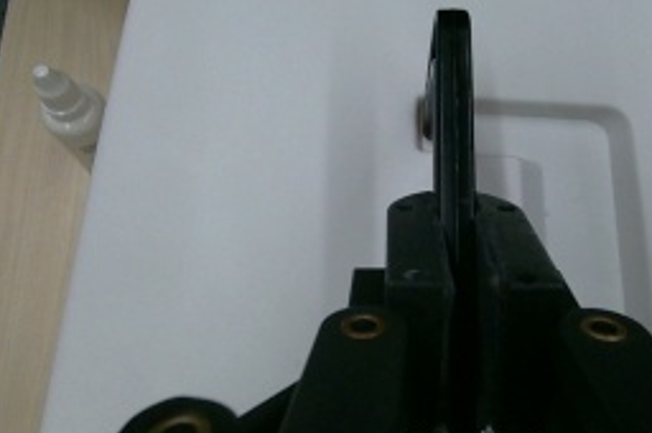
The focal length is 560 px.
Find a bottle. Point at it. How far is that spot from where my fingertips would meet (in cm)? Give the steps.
Where the fingertips would meet: at (437, 228), depth ≈ 11.2 cm
Bottle: at (75, 105), depth ≈ 26.8 cm
Forward = object depth - fingertip depth = 26.8 - 11.2 = 15.6 cm
Right of the fingertips ≈ -16.4 cm
Down from the fingertips ≈ -5.0 cm
Distance = √(forward² + right² + down²) = √(15.6² + (-16.4)² + (-5.0)²) = 23.2 cm
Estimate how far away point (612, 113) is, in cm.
13.6
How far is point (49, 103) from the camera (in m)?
0.259
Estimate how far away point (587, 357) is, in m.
0.062
